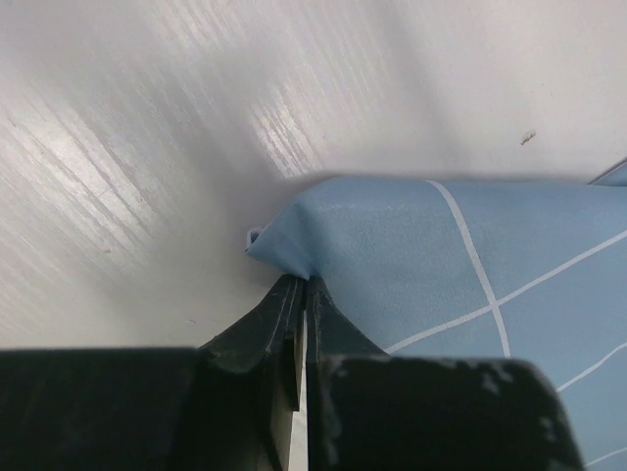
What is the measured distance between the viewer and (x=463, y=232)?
15.1cm

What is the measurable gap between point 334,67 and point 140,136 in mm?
67

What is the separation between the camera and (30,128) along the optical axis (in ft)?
0.369

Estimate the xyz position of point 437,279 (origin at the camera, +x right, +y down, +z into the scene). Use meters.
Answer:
(0.050, 0.017, 0.159)

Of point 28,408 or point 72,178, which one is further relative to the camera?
point 72,178

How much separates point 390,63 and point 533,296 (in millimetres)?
123

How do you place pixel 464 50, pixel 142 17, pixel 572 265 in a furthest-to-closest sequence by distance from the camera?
pixel 572 265 > pixel 464 50 > pixel 142 17

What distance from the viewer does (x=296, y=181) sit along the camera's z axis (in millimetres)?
137

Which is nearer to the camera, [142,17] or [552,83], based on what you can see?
[142,17]

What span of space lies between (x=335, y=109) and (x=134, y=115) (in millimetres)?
65

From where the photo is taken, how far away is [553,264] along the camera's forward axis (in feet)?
0.556

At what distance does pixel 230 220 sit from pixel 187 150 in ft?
0.090

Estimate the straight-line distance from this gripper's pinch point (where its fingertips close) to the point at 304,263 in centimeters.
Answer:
0.9

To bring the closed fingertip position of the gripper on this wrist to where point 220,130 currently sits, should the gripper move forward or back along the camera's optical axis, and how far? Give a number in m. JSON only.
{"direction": "back", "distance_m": 0.024}

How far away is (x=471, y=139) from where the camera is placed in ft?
0.483

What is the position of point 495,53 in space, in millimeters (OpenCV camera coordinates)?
(65, -68, 138)

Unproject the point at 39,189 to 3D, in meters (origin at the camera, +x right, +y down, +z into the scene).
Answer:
(-0.087, -0.015, 0.119)

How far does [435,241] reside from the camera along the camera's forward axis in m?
0.151

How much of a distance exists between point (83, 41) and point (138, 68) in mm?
15

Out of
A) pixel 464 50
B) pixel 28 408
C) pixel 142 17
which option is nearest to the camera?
pixel 28 408

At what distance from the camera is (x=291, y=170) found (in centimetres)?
13.5

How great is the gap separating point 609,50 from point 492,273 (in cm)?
9.8

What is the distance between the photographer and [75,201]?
12.2 cm

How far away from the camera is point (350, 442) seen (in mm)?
30

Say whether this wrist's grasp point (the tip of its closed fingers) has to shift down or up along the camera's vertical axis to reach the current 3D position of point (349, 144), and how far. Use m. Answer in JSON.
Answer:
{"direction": "up", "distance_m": 0.050}

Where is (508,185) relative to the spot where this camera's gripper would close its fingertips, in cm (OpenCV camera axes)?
(8.1, -3.8, 0.4)
